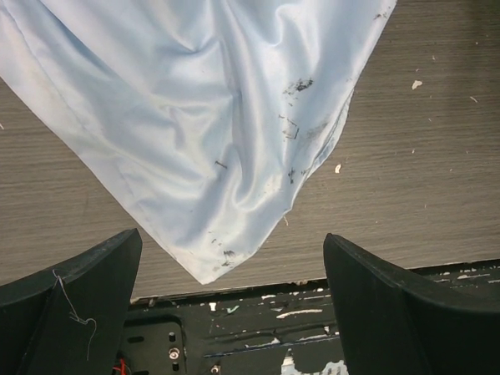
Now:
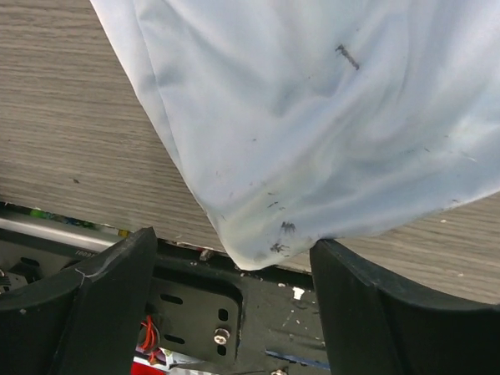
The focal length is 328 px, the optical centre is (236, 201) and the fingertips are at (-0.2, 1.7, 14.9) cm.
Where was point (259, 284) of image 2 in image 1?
[189, 309]
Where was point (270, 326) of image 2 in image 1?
[202, 336]
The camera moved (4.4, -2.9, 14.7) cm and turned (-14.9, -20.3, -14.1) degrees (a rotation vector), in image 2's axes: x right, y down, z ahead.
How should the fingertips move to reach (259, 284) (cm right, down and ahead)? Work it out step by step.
Same point in image 1: (189, 309)
Lens distortion: small
Without the rotation = (189, 309) rotated by (14.9, 20.3, 14.1) degrees = (292, 220)
Disparity in y = 220 − 284 = -64 px
Pixels from centre = 220 − 201 = 19 px
Depth = (focal length × move down − pixels from centre × move ahead) ÷ disparity = (328 × (-2.9) − 19 × 14.7) ÷ (-64) = (-951.2 − 279.3) ÷ (-64) = -1230.5 ÷ (-64) = 19.2 cm
Right of the camera = (x − centre x) × depth ÷ focal length = (259 − 236) × 19.2 ÷ 328 = 1.3 cm
Down from the camera = (y − centre y) × depth ÷ focal length = (284 − 201) × 19.2 ÷ 328 = 4.9 cm
Offset = (right, down, depth) − fingertips = (1.3, 4.9, 19.2) − (-0.2, 1.7, 14.9) = (1.5, 3.2, 4.3) cm
Between the fingers? no
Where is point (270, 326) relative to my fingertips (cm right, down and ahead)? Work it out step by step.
Same point in image 1: (202, 336)
Lens distortion: small
Without the rotation = (202, 336) rotated by (14.9, 20.3, 14.1) degrees = (297, 248)
Disparity in y = 248 − 326 = -78 px
Pixels from centre = 248 − 201 = 47 px
Depth = (focal length × move down − pixels from centre × move ahead) ÷ disparity = (328 × (-2.9) − 47 × 14.7) ÷ (-78) = (-951.2 − 690.9) ÷ (-78) = -1642.1 ÷ (-78) = 21.1 cm
Right of the camera = (x − centre x) × depth ÷ focal length = (270 − 236) × 21.1 ÷ 328 = 2.2 cm
Down from the camera = (y − centre y) × depth ÷ focal length = (326 − 201) × 21.1 ÷ 328 = 8.0 cm
Offset = (right, down, depth) − fingertips = (2.2, 8.0, 21.1) − (-0.2, 1.7, 14.9) = (2.4, 6.3, 6.2) cm
Between the fingers? no
